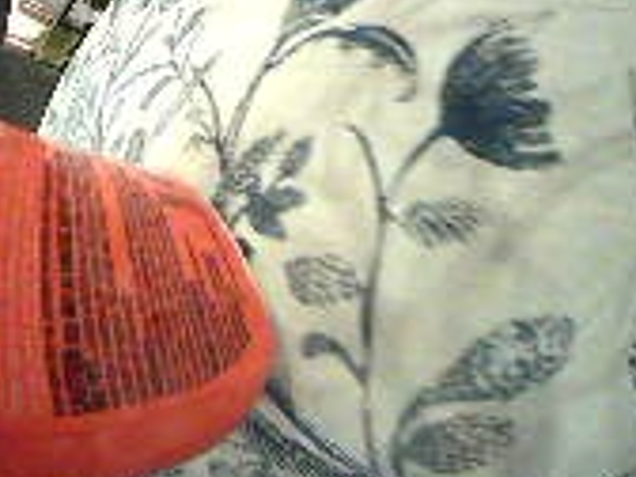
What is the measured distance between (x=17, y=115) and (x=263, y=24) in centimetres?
156.0

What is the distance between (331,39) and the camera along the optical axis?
7.9 cm

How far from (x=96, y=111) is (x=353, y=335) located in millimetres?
251

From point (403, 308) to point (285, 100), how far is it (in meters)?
0.072

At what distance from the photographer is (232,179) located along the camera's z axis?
9.6 cm

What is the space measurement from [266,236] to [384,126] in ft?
0.155

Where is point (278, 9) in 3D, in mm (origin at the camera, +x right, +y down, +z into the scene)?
(-14, -92, 90)

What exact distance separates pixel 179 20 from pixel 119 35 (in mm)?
126

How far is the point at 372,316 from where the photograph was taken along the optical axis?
73 mm

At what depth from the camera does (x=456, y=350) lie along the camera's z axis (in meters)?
0.063

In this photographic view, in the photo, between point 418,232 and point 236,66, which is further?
point 236,66

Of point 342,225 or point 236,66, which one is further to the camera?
point 236,66

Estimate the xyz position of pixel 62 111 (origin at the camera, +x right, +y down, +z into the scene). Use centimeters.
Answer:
(-33.3, -14.3, 25.1)

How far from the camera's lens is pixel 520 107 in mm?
56

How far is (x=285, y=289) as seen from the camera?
84mm

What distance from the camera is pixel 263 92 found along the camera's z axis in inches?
3.60

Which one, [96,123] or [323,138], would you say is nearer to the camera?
[323,138]

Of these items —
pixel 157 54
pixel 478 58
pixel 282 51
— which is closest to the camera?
pixel 478 58

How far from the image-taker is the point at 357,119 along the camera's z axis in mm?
75

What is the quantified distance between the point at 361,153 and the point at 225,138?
0.055 m

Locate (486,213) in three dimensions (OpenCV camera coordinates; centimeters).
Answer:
(3.8, -0.4, 6.1)

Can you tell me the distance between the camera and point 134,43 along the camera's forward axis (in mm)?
156

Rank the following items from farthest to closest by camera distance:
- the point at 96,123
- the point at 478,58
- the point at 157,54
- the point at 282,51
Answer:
the point at 96,123, the point at 157,54, the point at 282,51, the point at 478,58
